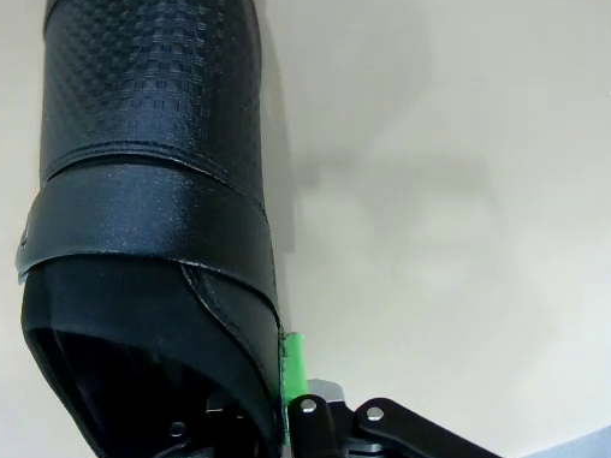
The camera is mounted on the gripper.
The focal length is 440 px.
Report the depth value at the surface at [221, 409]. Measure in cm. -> 10.0 cm
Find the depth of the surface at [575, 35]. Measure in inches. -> 6.1 in
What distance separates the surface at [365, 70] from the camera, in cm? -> 16.6 cm
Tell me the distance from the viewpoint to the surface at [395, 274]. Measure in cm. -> 19.5 cm
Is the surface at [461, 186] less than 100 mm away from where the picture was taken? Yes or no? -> No
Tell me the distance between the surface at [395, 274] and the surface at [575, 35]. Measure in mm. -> 139 mm
